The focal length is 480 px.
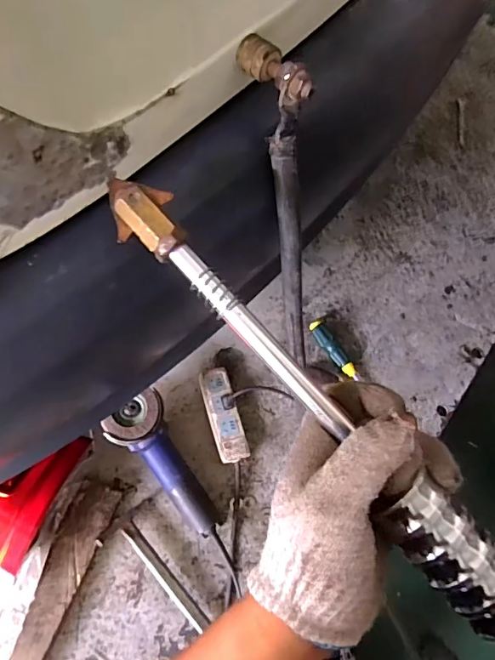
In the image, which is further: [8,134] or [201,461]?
[201,461]

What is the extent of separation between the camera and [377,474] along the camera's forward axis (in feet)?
0.792

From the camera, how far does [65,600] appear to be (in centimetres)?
76.5

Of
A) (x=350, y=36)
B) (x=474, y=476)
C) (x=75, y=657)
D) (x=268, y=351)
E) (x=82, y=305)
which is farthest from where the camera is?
(x=474, y=476)

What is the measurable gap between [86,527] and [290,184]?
68.3 centimetres

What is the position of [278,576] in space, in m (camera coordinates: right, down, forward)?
(0.016, 0.130, 0.254)

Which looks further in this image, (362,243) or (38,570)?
(362,243)

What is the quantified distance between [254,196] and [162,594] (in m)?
0.699

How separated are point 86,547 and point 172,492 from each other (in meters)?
0.163

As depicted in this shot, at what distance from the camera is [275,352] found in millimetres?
294

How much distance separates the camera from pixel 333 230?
1069 millimetres

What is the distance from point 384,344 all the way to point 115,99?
778 millimetres

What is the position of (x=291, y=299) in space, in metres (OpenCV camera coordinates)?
(0.041, -0.028, 0.451)

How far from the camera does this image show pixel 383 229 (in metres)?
1.066

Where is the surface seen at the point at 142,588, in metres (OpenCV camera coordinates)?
(-0.175, 0.430, 0.801)

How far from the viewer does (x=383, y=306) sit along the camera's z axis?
99.2 centimetres

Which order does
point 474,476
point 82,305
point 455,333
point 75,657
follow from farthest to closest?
point 474,476, point 455,333, point 75,657, point 82,305

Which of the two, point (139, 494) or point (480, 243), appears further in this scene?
point (480, 243)

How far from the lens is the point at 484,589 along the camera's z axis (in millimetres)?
274

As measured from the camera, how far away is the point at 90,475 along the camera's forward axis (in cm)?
85.5

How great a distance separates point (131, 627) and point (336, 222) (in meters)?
0.872

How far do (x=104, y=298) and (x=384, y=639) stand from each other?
130.5 cm

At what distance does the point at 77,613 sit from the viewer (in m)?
0.785
